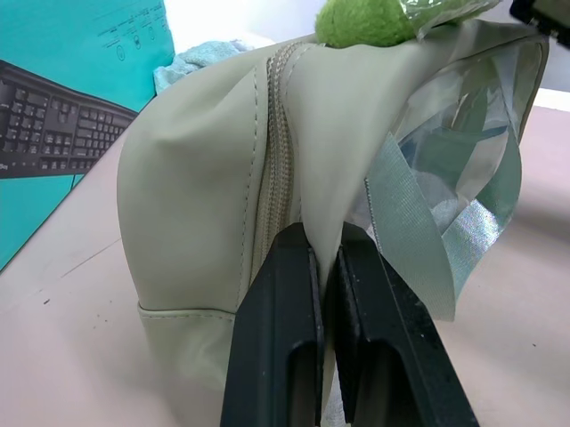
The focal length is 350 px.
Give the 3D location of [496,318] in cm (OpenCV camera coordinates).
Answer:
(12.6, 6.4, 20.8)

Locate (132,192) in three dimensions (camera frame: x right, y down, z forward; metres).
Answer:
(-0.046, -0.006, 0.103)

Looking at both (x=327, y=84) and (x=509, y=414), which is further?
(x=509, y=414)

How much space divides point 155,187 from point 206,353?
0.216 ft

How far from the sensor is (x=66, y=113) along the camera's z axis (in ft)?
1.036

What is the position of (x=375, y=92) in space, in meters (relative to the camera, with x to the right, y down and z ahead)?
(0.020, -0.028, 0.080)

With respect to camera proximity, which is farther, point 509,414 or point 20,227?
point 20,227

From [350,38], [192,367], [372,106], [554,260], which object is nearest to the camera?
[372,106]

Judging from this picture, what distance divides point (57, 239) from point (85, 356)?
120 mm

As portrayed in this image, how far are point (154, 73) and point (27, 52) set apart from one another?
0.229 m

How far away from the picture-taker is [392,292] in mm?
65

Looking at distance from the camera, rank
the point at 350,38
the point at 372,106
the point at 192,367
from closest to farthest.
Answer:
the point at 372,106
the point at 350,38
the point at 192,367

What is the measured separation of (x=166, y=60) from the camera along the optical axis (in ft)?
1.774

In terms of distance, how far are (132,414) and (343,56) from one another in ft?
0.615

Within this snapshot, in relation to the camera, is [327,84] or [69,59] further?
[69,59]

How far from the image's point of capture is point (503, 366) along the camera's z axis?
0.185 meters

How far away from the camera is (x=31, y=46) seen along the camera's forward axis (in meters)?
0.279

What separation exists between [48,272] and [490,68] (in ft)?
0.982

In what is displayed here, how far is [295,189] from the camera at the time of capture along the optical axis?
9.8 cm

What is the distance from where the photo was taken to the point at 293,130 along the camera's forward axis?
0.091m

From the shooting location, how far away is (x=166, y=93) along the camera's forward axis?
0.109 metres

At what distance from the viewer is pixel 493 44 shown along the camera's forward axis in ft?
0.448

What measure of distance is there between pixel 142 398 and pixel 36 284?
128 millimetres
